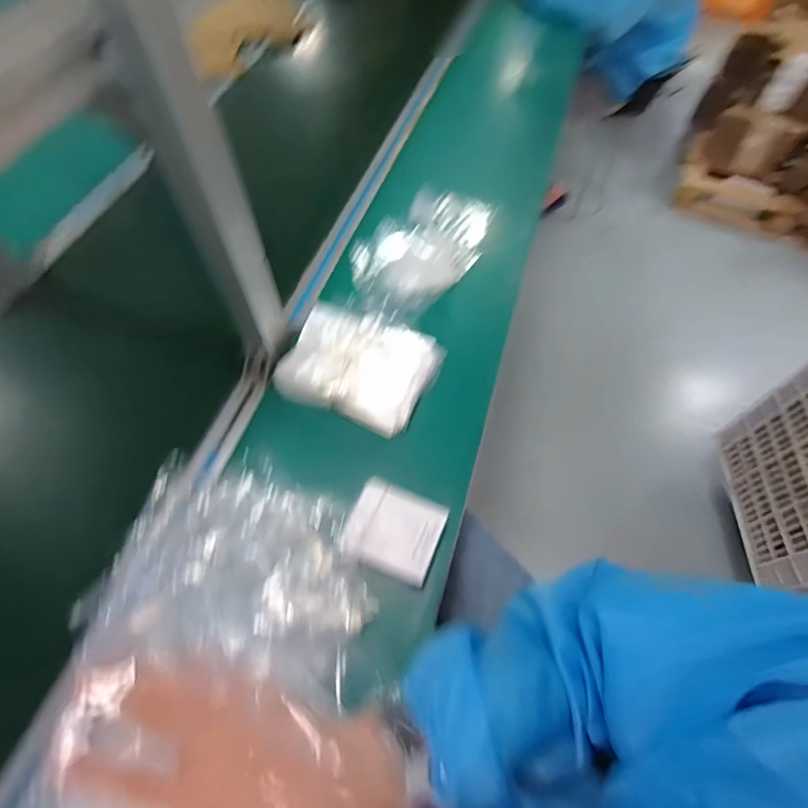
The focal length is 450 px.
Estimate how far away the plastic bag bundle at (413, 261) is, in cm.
73.6
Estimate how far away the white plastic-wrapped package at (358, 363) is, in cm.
60.3
